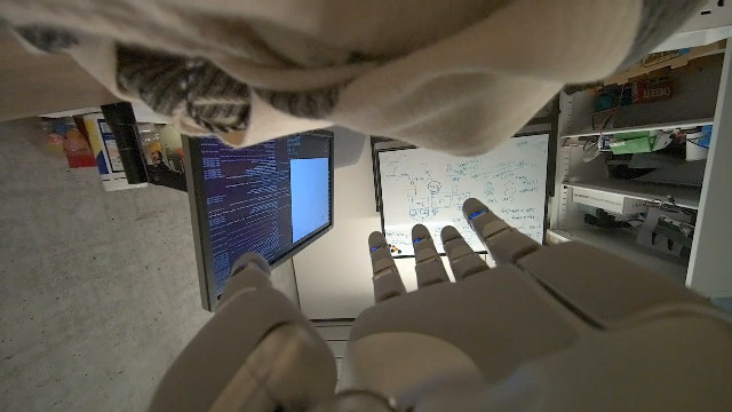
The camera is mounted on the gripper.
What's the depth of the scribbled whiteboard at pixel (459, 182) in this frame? 183.0cm
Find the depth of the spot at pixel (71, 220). 83.5cm
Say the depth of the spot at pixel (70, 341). 81.7cm
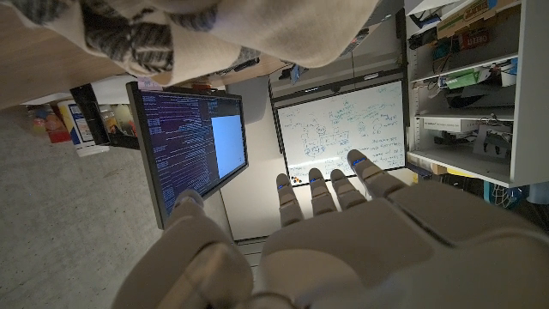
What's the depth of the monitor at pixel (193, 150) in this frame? 67.3cm
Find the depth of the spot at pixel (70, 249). 87.1cm
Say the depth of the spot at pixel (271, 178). 232.4cm
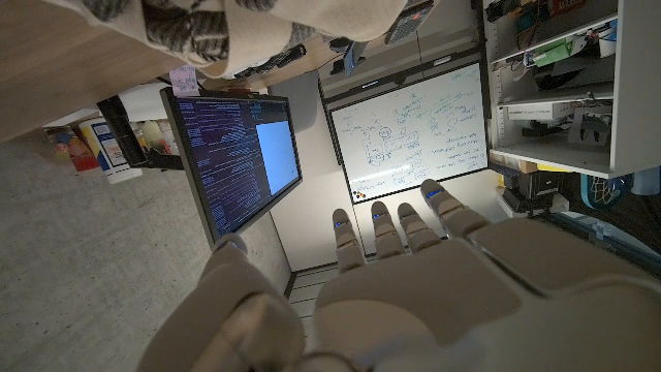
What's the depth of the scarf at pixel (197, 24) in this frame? 16.9cm
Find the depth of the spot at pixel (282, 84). 145.0cm
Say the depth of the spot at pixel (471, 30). 169.1cm
